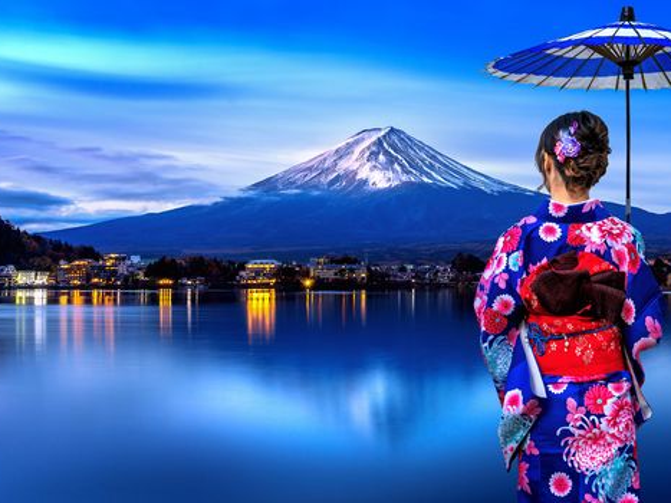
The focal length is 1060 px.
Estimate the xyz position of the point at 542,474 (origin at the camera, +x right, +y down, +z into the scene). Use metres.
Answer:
(0.55, 0.59, 2.79)

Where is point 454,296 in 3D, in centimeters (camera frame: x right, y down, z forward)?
(754, 286, 6649)

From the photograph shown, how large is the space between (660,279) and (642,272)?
0.49m

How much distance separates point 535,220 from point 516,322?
28 centimetres

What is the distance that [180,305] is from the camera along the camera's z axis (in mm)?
52237

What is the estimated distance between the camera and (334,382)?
15.3 m

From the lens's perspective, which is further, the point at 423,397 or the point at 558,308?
the point at 423,397

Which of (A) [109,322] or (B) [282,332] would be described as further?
(A) [109,322]

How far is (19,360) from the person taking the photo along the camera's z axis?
19.5 m

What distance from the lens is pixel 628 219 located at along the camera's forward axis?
13.0 feet

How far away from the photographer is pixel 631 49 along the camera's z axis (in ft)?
14.9

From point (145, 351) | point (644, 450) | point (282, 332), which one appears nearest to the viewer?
point (644, 450)

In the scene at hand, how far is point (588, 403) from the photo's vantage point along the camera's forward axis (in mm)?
2742

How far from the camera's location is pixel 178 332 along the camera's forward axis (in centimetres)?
2842

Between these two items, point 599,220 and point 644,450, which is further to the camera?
point 644,450

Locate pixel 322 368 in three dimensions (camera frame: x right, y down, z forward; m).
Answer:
(-0.22, 1.97, 17.74)

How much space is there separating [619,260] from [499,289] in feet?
1.09

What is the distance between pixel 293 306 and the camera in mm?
49655

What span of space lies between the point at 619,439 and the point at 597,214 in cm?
60

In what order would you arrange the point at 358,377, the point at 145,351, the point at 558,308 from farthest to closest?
the point at 145,351 → the point at 358,377 → the point at 558,308

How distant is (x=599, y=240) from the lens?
2755 millimetres

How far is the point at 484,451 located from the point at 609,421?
19.7 ft

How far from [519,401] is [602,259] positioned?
44 centimetres
